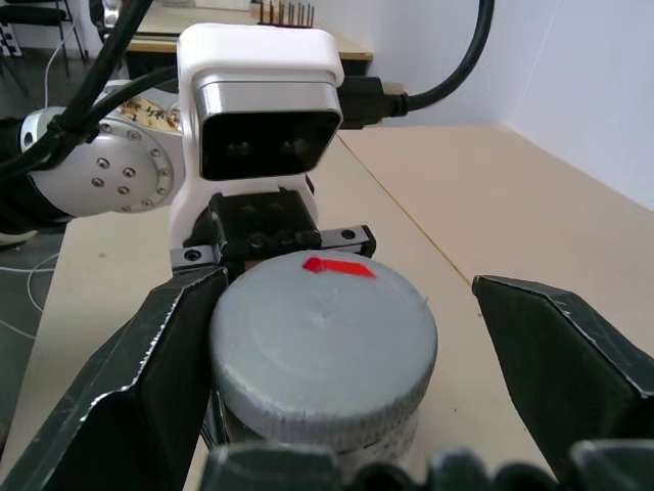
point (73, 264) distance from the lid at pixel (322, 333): 37.1cm
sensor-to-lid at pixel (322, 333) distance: 8.2cm
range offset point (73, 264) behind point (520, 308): 29.1cm
